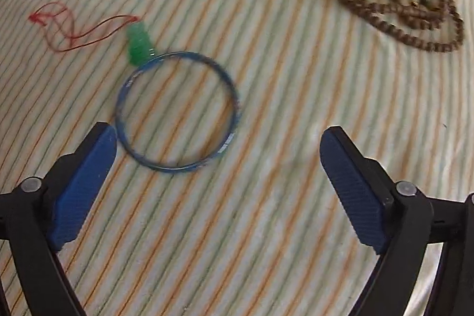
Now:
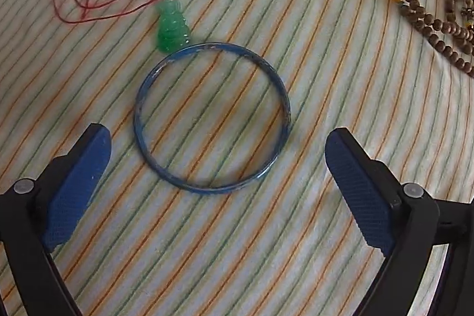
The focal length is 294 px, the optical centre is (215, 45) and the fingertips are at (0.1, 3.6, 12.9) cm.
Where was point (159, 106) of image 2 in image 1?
[135, 107]
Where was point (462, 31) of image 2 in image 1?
[403, 8]
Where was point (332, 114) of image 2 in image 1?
[277, 99]
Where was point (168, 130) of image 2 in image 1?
[142, 125]
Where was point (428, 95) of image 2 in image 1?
[373, 72]
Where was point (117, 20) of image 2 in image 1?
[97, 45]
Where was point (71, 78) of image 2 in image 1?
[66, 95]
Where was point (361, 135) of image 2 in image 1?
[306, 114]
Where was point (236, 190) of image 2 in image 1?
[199, 168]
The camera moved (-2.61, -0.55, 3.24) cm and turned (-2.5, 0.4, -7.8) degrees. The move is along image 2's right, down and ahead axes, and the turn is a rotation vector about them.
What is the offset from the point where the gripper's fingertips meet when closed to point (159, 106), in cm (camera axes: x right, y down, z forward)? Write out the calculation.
Same point in image 1: (135, 107)
Lens distortion: too large to triangulate
Depth by eye ~ 13.0 cm
Right of the camera = (x - centre x) * depth / focal length = (159 - 215) * 13.0 / 294 = -2.5 cm
Down from the camera = (y - centre y) * depth / focal length = (106 - 45) * 13.0 / 294 = 2.7 cm
Offset = (right, down, depth) - fingertips = (-2.5, 2.7, 13.0) - (0.1, 3.6, 12.9) = (-2.6, -0.9, 0.1) cm
Is that point where the fingertips would close? maybe
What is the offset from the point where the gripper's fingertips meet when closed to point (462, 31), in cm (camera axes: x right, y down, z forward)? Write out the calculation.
Same point in image 1: (403, 8)
Lens distortion: too large to triangulate
Depth by eye ~ 14.0 cm
Right of the camera ~ 16.0 cm
Down from the camera ~ -0.9 cm
Offset = (right, down, depth) - fingertips = (16.0, -0.9, 14.0) - (0.1, 3.6, 12.9) = (15.9, -4.5, 1.1) cm
Is that point where the fingertips would close? no
